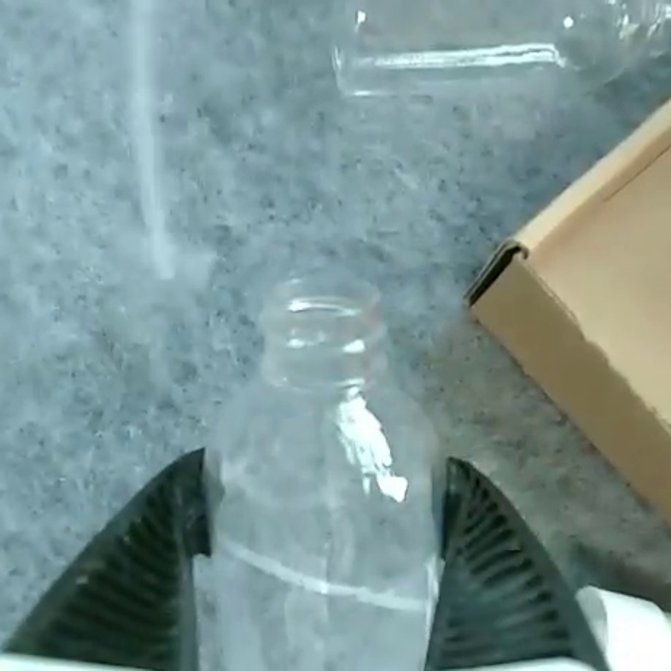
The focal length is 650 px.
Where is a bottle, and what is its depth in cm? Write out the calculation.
Pixel: (412, 44)
Opposite edges: (335, 47), (665, 47)
Apparent span = 665 − 335 = 330 px
Physical span ≈ 11.7 cm
Distance from the camera = focal length × physical span / apparent span = 650 × 11.7 / 330 = 23.0 cm
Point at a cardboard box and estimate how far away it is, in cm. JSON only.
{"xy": [639, 299], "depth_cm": 20.1}
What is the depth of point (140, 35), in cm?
21.0
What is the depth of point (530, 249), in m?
0.155
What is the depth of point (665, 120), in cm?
17.3
